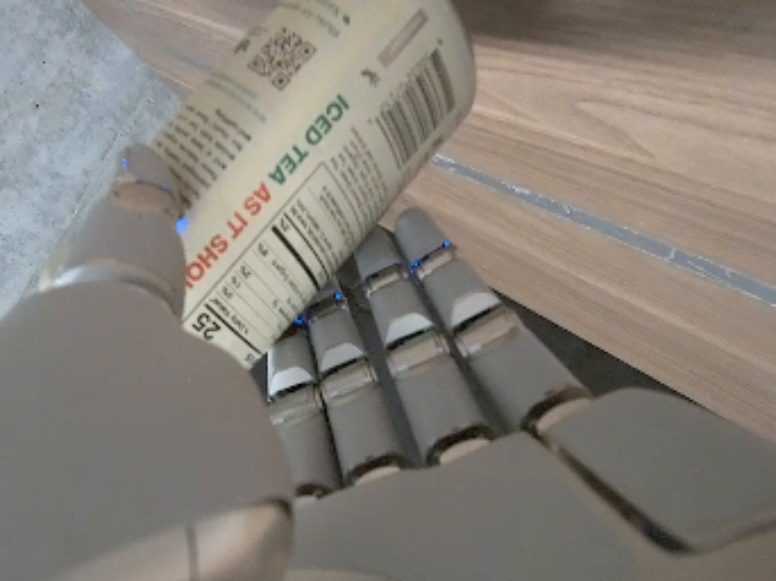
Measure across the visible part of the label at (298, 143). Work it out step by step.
True span ≈ 5.3 cm
Edge pixels: (218, 73), (381, 214)
Span in pixels = sqrt((381 - 218)^2 + (214 - 73)^2) = 216 px
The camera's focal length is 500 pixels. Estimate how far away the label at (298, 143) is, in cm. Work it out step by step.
Depth = focal length * true span / span in pixels = 500 * 5.3 / 216 = 12.3 cm
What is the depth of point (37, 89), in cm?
75.4
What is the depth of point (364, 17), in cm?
12.1
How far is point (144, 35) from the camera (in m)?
0.651
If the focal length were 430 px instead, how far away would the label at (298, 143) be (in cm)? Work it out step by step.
Depth = focal length * true span / span in pixels = 430 * 5.3 / 216 = 10.6 cm
